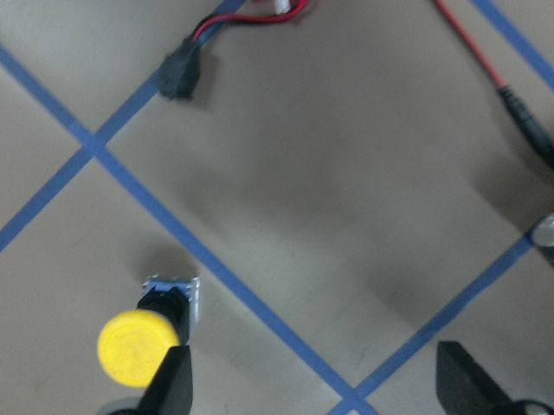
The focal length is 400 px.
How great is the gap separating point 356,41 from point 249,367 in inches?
8.77

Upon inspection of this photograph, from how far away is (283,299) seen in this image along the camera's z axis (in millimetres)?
265

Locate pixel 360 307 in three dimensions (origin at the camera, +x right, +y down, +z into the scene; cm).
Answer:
(5.4, 6.5, 26.5)

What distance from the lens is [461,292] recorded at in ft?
0.864

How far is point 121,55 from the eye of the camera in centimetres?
25.2

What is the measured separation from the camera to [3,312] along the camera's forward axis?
0.874 feet

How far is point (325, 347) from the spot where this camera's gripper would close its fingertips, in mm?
114

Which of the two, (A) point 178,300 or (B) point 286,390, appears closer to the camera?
(A) point 178,300

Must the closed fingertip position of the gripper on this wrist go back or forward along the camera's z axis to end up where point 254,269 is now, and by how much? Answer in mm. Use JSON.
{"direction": "forward", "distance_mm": 103}

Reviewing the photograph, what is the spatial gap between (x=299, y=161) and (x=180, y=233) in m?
0.090

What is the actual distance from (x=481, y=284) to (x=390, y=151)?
4.17 inches

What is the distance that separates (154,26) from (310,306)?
20.4 centimetres

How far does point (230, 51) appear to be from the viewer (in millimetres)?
251

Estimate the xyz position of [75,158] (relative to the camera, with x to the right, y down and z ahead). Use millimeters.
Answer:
(-130, -32, 257)

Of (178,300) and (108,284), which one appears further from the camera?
(108,284)

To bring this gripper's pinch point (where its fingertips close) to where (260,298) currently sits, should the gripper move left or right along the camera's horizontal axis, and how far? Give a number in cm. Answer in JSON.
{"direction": "left", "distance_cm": 2.5}

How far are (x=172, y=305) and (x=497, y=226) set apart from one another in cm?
20.8

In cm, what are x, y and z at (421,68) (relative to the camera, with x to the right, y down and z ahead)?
(9.0, -8.8, 25.2)

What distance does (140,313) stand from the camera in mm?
193

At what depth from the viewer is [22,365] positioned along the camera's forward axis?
10.62 inches

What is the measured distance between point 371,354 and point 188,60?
0.220m

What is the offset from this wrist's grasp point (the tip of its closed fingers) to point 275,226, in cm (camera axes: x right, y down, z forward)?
(-1.5, -4.6, 10.0)

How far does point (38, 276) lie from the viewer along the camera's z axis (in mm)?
264

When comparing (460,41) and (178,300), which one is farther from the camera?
(460,41)

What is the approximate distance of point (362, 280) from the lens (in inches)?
10.37
